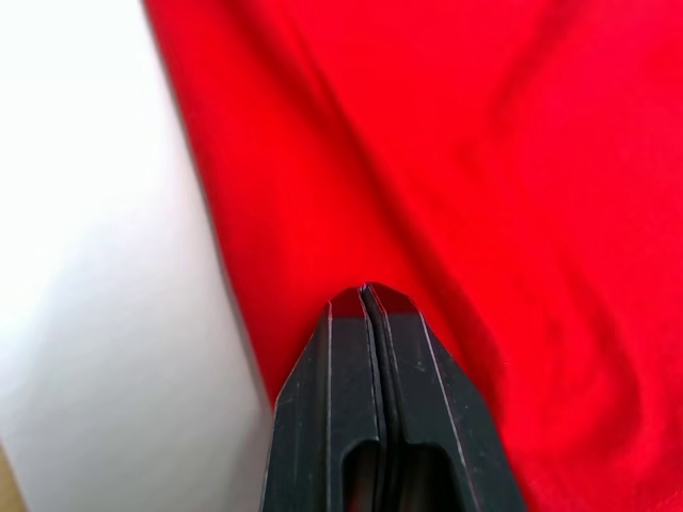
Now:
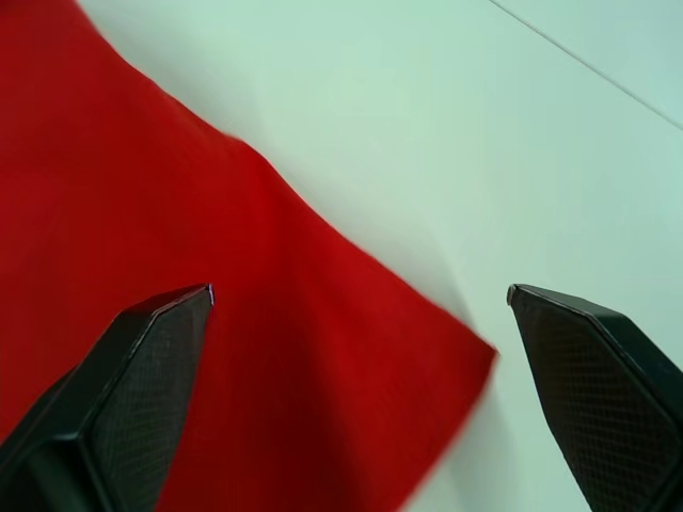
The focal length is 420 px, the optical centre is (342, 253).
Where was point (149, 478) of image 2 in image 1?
on the gripper
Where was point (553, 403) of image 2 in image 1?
on the gripper
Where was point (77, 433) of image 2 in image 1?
on the gripper
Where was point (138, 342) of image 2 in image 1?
on the gripper
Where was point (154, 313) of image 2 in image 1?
on the gripper
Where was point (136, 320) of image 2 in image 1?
on the gripper
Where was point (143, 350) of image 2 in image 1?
on the gripper
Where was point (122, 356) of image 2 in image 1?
on the gripper
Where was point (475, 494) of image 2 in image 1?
out of view
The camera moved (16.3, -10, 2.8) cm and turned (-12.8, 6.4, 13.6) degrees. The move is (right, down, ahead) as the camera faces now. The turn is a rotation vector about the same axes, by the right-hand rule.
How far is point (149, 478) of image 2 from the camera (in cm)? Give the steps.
Match in image 1: it moves with the camera, so can't triangulate
Depth by eye: about 6.7 cm
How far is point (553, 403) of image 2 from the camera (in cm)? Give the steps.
Match in image 1: it moves with the camera, so can't triangulate
Depth by eye: about 8.1 cm
